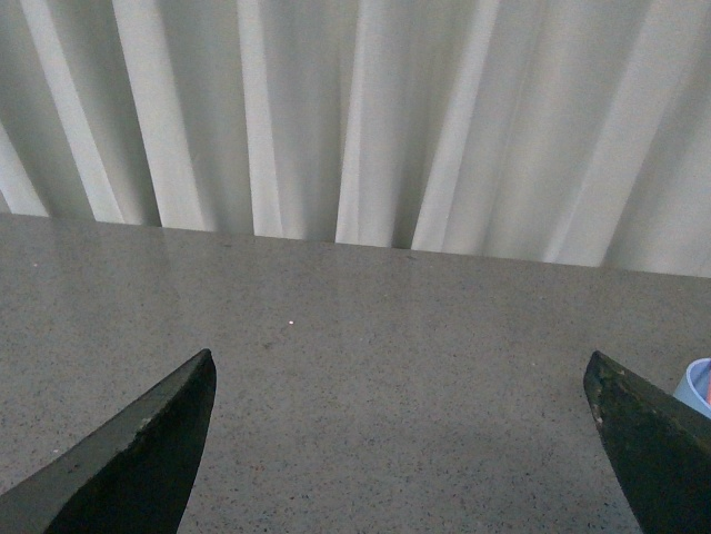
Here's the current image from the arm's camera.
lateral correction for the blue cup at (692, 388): Right
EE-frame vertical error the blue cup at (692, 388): Down 16.8 cm
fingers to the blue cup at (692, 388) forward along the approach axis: 16.2 cm
